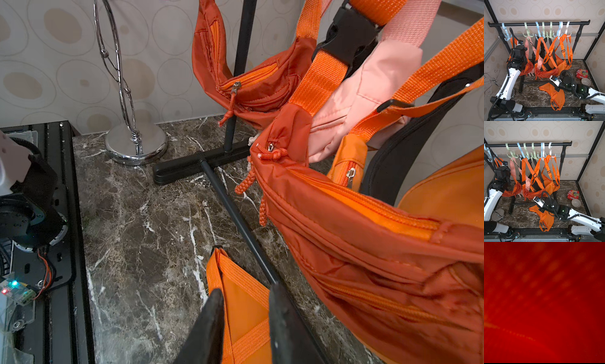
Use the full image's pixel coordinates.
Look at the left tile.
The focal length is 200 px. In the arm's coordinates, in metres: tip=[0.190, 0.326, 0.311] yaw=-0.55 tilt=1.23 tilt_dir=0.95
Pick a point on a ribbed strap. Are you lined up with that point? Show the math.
Ribbed strap: at (241, 279)
Where the gripper would land, going straight down: (206, 359)
Gap right in the picture ≈ 0.046 m
Gap up in the picture ≈ 0.102 m
Picture right, in the arm's axes = (cos(yaw), sin(yaw)) = (cos(-0.55), sin(-0.55)) = (0.853, -0.523)
Picture up, in the arm's axes = (-sin(yaw), cos(yaw)) = (0.523, 0.853)
Move = gap right * picture right + gap up * picture up = 0.046 * (0.853, -0.523) + 0.102 * (0.523, 0.853) = (0.093, 0.063) m
Target = tip + move = (0.190, 0.326) + (0.093, 0.063) = (0.283, 0.389) m
Length of the move = sqrt(0.093^2 + 0.063^2) = 0.112 m
Lined up (within 0.02 m)? 0.112 >= 0.02, so no
